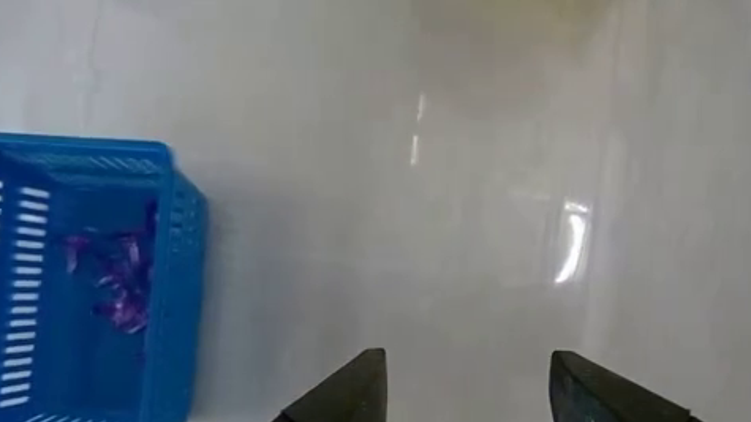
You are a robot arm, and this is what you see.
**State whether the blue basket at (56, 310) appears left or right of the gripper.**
left

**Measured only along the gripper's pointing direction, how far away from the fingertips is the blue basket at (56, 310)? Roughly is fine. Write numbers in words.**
sixteen centimetres

